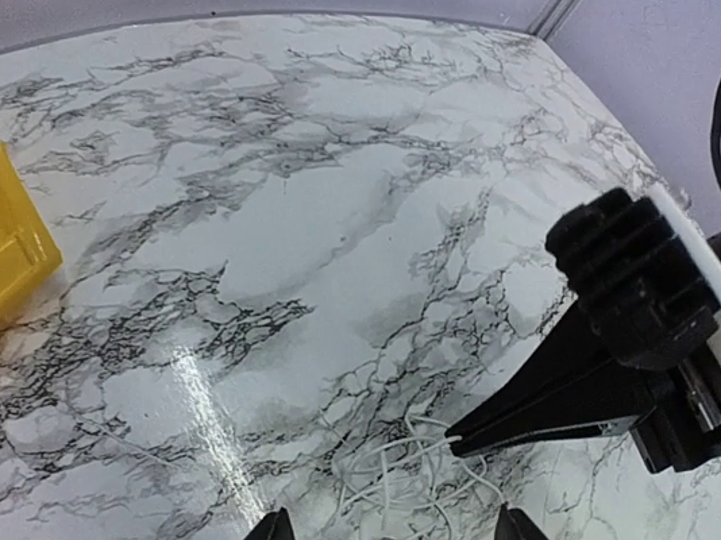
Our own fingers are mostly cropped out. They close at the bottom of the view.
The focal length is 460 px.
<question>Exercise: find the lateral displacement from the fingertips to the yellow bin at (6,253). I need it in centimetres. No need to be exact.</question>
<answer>18 centimeters to the left</answer>
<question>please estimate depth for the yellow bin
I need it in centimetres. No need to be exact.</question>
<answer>16 centimeters</answer>
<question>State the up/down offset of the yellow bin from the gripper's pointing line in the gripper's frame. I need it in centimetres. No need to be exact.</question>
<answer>4 centimeters up</answer>
